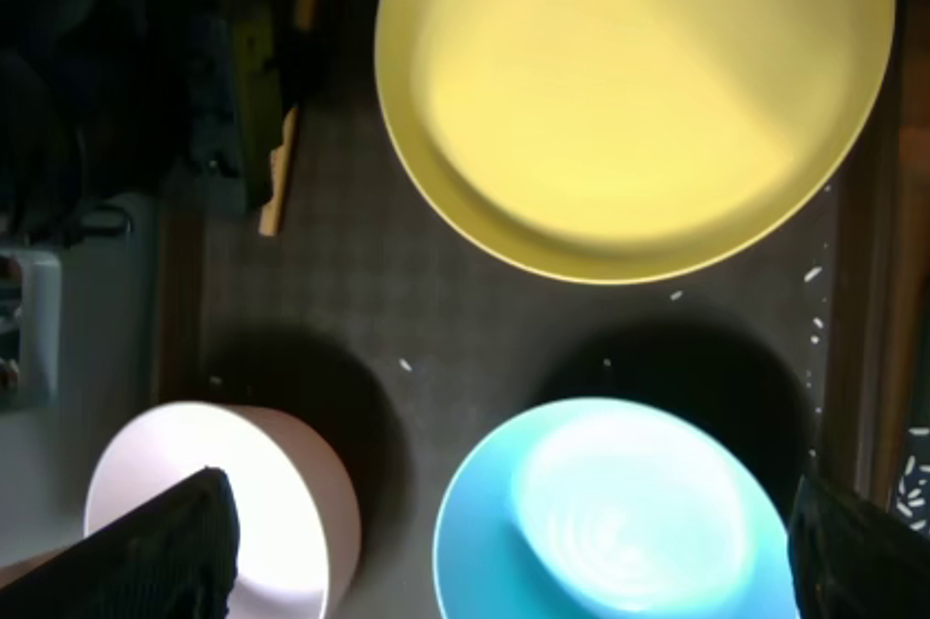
Input: If the white bowl seen at (x=186, y=450) were picked up and set down at the yellow plate seen at (x=635, y=31), which way would it have moved across the image: left or right?
Output: right
Input: Which horizontal side of the light blue bowl seen at (x=611, y=565) does the robot's hand occupy in the photo?
Output: left
Input: Would the fingertips end up short of the white bowl seen at (x=186, y=450) if the gripper moved forward exactly 8 centimeters? True or false?
Output: true
